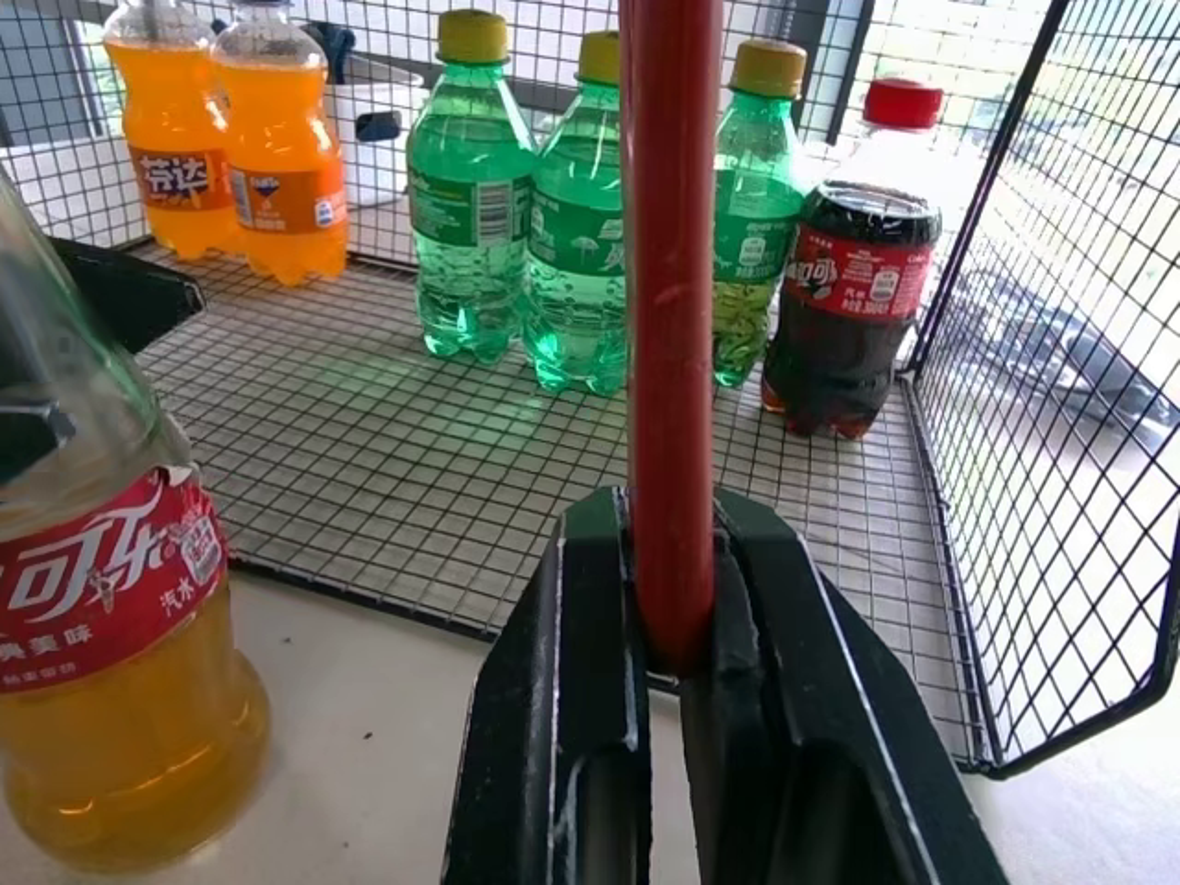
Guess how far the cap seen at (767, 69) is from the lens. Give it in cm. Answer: roughly 30.6 cm
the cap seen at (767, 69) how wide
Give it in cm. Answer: roughly 2.9 cm
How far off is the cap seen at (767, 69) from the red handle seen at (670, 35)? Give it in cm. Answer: roughly 28.4 cm
